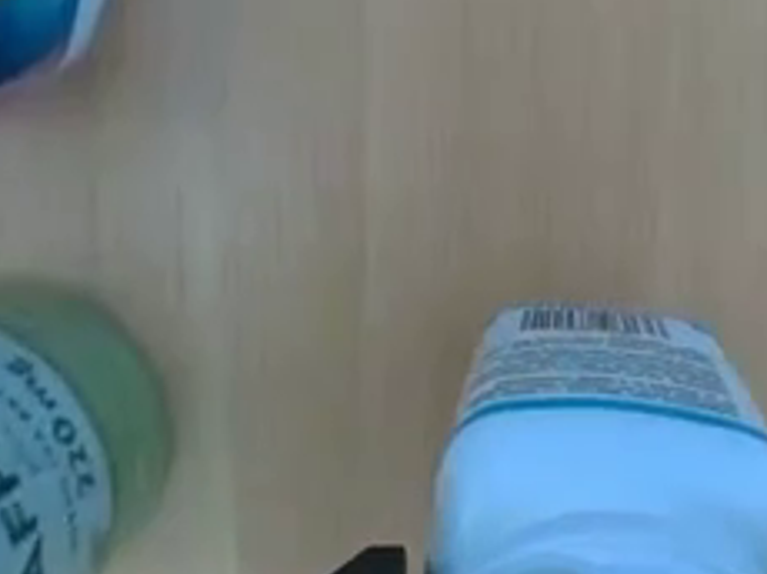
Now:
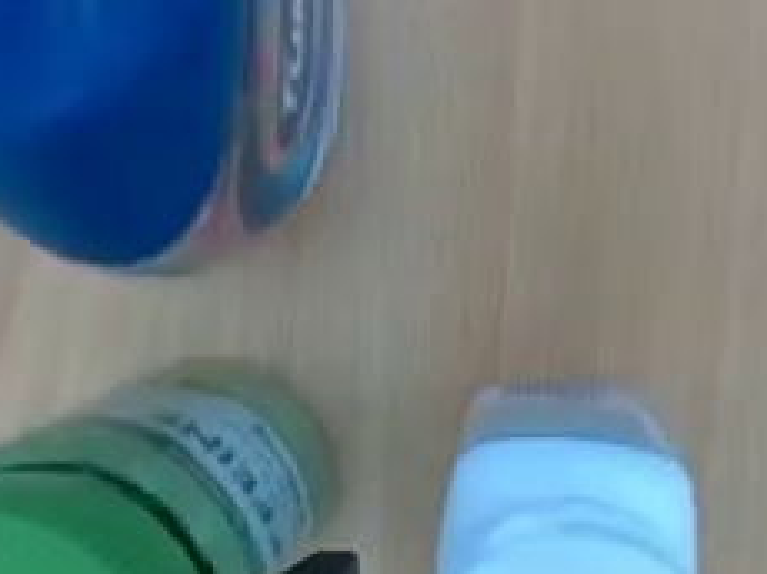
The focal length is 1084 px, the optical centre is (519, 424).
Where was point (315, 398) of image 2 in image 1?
[133, 318]
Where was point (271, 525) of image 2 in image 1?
[14, 499]
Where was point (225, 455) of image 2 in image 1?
out of view
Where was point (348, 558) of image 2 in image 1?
on the gripper
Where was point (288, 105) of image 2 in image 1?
out of view
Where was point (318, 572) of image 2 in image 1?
on the gripper
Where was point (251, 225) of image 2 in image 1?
out of view
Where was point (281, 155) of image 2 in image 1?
out of view
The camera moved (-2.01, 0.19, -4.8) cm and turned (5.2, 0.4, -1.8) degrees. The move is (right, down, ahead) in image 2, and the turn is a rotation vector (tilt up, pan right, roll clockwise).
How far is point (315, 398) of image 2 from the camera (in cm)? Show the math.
Match in image 1: (133, 318)
Lens distortion: small
Corrected for the turn = (133, 318) rotated by (-5.2, -0.4, 1.8) degrees = (128, 404)
Shift in x = 128 - 315 = -187 px
Pixels from centre = 128 - 519 = -391 px
Depth = (focal length * move right - pixels from centre * move ahead) / shift = (1084 * (-2.01) - (-391) * (-4.8)) / (-187) = (-2178.84 - 1876.8) / (-187) = -4055.64 / (-187) = 21.7 cm
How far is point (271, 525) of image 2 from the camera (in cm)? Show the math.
Match in image 1: (14, 499)
Lens distortion: small
Corrected for the turn = (14, 499) rotated by (-5.2, -0.4, 1.8) degrees = (-4, 583)
Shift in x = -4 - 271 = -275 px
Pixels from centre = -4 - 519 = -523 px
Depth = (focal length * move right - pixels from centre * move ahead) / shift = (1084 * (-2.01) - (-523) * (-4.8)) / (-275) = (-2178.84 - 2510.4) / (-275) = -4689.24 / (-275) = 17.1 cm
